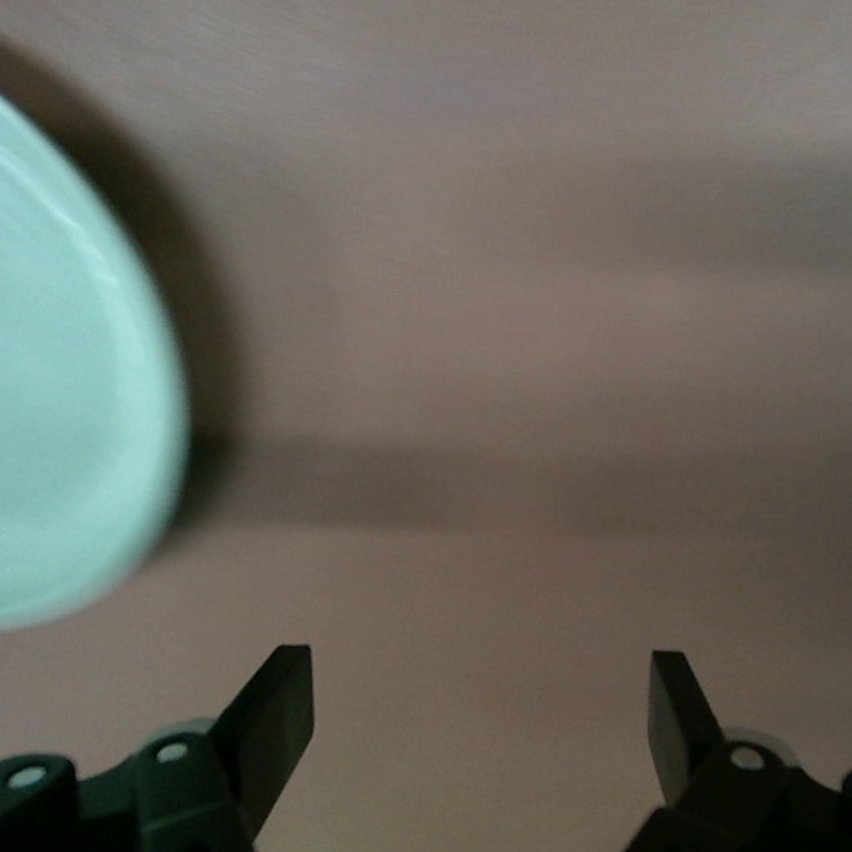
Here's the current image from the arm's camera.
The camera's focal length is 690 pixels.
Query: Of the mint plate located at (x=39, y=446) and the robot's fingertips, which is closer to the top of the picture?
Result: the mint plate located at (x=39, y=446)
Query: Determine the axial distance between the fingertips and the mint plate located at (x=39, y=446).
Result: approximately 3 inches
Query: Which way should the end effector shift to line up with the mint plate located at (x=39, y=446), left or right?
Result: left
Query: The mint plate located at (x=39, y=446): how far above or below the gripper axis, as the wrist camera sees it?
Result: 2 inches up
